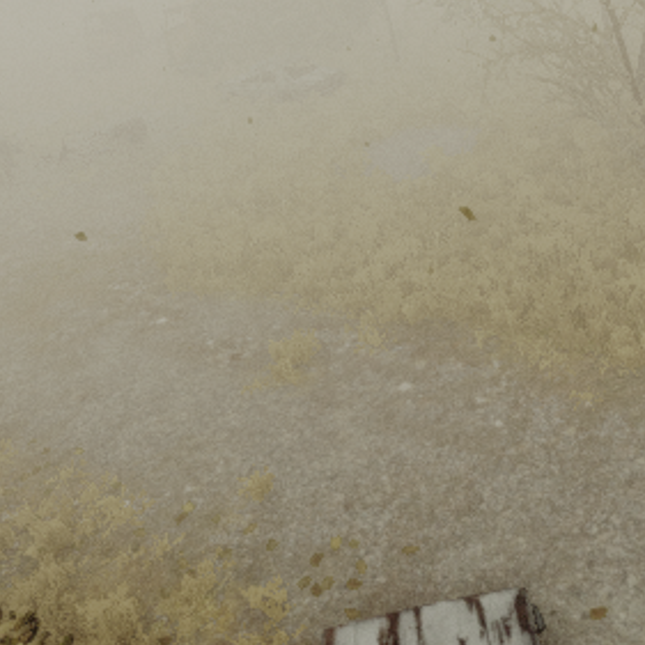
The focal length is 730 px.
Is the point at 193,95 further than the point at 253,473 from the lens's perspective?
Yes

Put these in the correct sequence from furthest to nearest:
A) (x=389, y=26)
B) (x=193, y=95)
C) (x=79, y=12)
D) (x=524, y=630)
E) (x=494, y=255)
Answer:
(x=79, y=12)
(x=193, y=95)
(x=389, y=26)
(x=494, y=255)
(x=524, y=630)

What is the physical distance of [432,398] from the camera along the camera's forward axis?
30.0 feet

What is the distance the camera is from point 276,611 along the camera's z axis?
282 inches

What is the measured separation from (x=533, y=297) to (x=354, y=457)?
10.6ft

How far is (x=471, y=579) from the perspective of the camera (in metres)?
6.93

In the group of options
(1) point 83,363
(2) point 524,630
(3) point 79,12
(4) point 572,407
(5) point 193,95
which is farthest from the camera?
(3) point 79,12

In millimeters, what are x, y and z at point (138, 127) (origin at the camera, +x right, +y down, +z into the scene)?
(-5772, -6322, 23570)

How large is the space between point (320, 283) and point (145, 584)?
5.09m

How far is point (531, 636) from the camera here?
214 inches

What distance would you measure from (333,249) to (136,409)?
14.3ft

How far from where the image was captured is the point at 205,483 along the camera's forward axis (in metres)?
9.11

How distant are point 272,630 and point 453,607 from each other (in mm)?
2055

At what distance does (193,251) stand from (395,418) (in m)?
6.56

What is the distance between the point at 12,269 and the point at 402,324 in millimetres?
9726

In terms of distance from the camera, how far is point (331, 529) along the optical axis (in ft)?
26.1

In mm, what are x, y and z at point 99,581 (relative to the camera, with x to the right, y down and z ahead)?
(-2214, 2569, 8358)

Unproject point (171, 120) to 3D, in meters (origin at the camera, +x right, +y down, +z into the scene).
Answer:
(-4.93, -6.76, 24.26)

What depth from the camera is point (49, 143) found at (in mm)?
24805

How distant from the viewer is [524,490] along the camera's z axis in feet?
24.8

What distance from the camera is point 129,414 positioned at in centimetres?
1072

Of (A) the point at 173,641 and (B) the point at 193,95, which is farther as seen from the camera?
(B) the point at 193,95

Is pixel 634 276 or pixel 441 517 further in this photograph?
pixel 634 276
